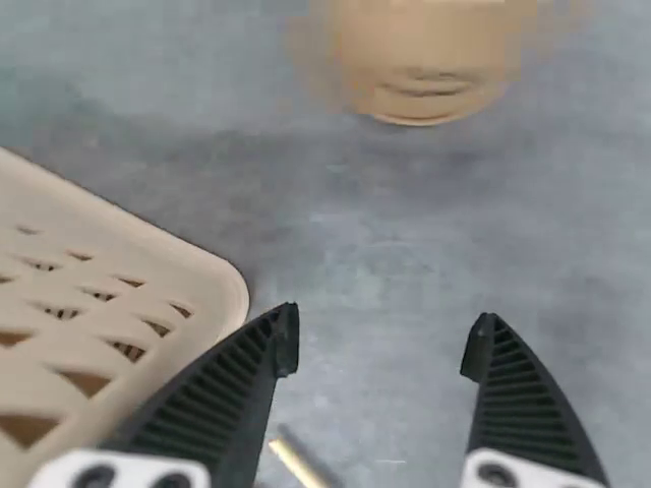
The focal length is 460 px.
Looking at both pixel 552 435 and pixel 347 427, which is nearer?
pixel 552 435

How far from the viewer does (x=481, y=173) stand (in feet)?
0.559

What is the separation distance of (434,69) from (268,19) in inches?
2.48

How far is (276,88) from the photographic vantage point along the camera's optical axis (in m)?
0.169

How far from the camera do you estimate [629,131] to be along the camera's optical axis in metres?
0.167

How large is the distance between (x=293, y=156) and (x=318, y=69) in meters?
0.032

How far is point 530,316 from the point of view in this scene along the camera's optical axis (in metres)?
0.177

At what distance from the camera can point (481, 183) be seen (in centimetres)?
17.1

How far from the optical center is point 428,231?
6.84 inches

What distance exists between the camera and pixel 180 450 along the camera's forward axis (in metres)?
0.081

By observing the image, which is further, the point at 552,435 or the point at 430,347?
the point at 430,347

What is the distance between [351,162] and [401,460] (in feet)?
0.396

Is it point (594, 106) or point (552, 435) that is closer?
point (552, 435)

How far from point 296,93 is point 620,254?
0.444 feet

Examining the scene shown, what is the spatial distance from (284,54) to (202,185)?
0.057m

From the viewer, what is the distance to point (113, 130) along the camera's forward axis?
173mm

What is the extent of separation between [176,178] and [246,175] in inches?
1.05

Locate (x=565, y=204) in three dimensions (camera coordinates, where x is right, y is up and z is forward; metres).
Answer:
(0.085, 0.015, 0.171)

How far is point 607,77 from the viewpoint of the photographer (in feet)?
0.541

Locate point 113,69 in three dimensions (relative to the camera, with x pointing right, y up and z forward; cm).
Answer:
(-8.2, 6.5, 17.1)

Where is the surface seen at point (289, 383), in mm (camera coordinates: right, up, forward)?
(-19, -56, 183)
